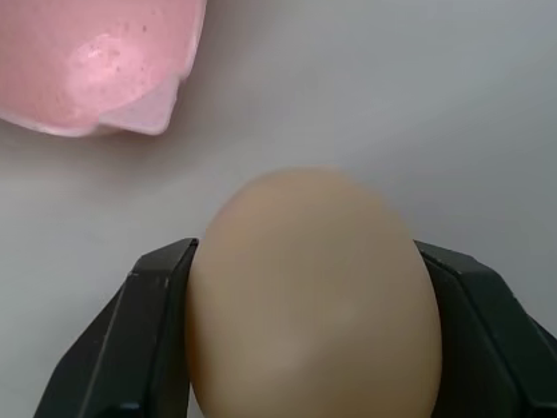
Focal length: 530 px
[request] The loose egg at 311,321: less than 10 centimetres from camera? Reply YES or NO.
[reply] YES.
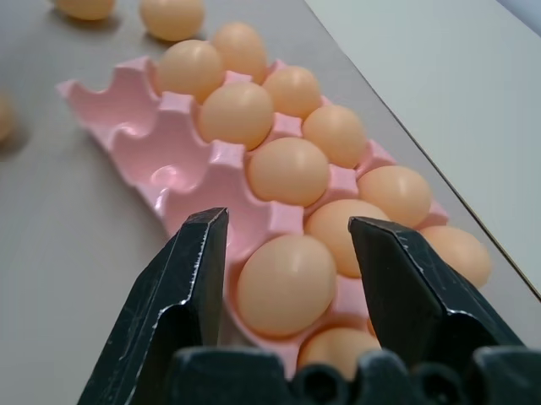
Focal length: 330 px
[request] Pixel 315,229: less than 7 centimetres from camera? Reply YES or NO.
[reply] NO.
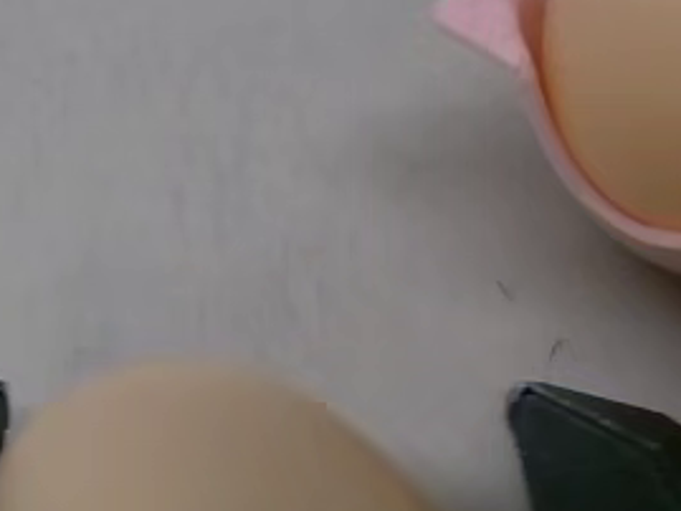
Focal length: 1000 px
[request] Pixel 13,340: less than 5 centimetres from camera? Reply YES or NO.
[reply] NO.
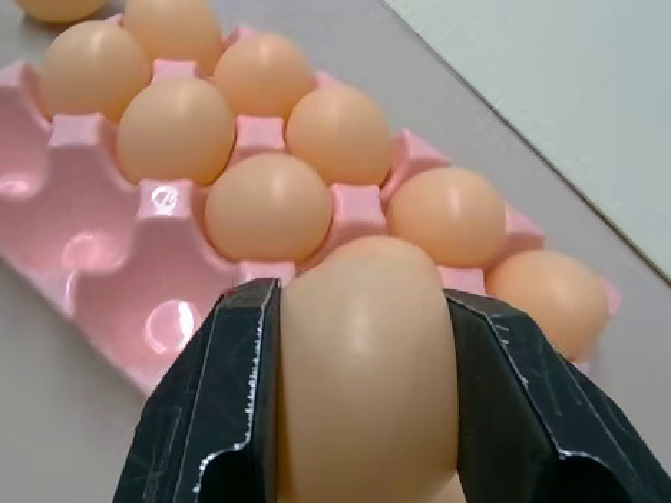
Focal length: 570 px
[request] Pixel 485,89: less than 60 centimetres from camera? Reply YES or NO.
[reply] YES.
